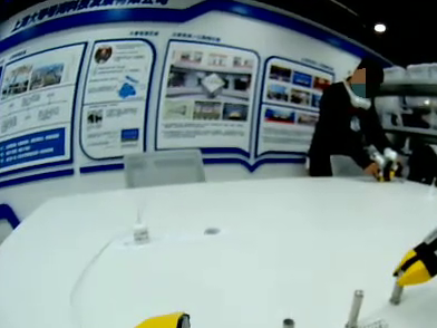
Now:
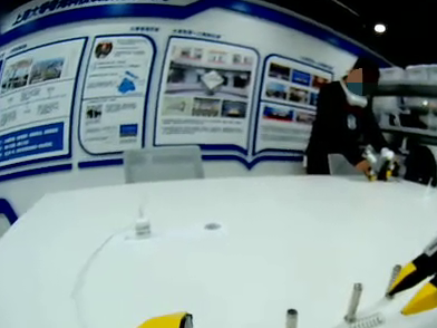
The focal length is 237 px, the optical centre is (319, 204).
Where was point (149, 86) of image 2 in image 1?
[150, 90]
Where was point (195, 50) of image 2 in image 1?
[195, 54]
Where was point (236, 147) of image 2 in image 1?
[238, 150]
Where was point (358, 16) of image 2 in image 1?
[357, 16]
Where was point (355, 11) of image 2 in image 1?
[354, 11]
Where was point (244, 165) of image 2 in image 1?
[246, 168]
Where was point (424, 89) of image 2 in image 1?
[426, 88]
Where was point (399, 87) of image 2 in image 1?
[401, 87]
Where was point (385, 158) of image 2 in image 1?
[388, 159]
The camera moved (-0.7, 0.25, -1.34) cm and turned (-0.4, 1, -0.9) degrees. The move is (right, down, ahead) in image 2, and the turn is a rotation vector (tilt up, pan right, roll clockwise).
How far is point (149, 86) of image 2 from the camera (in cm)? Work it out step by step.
Same point in image 1: (150, 90)
Lens distortion: too large to triangulate
Estimated depth ≈ 143.5 cm
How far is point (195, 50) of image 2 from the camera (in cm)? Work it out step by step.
Same point in image 1: (195, 54)
Lens distortion: too large to triangulate
Estimated depth ≈ 158.2 cm
